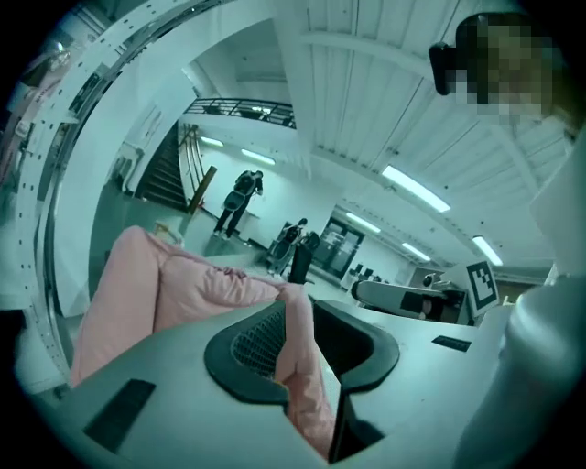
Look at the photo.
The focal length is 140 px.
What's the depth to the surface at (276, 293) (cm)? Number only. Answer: 46.8
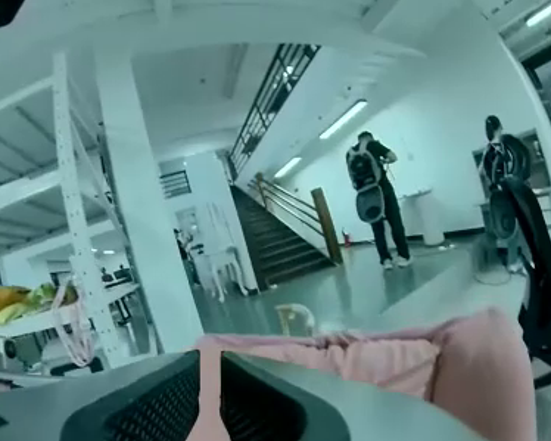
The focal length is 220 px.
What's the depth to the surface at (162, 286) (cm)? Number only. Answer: 91.6
